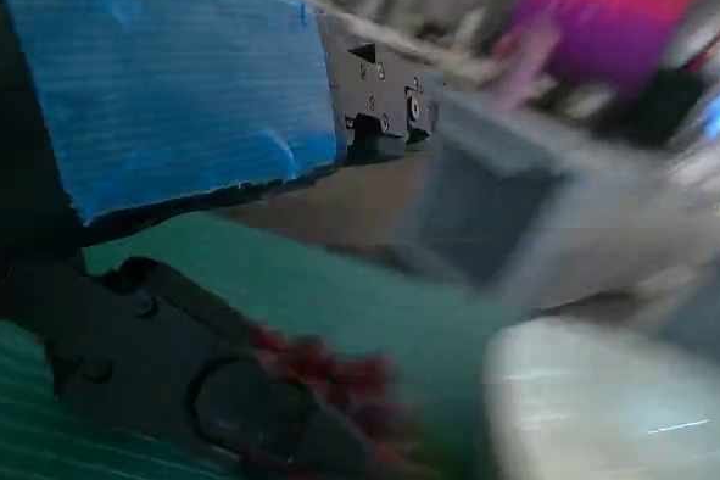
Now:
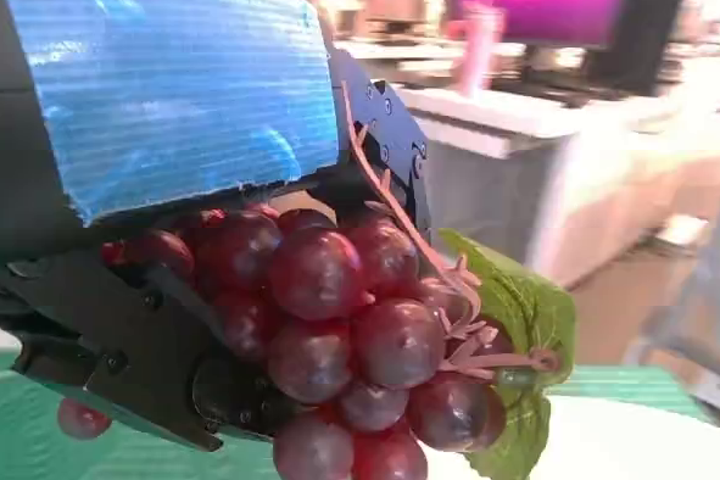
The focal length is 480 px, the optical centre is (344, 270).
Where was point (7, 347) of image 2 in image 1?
hidden
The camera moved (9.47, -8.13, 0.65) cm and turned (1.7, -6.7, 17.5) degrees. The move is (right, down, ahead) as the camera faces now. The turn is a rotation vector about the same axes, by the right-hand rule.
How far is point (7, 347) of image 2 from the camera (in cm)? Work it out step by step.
In image 1: hidden, so can't triangulate
Estimated depth: about 40.3 cm
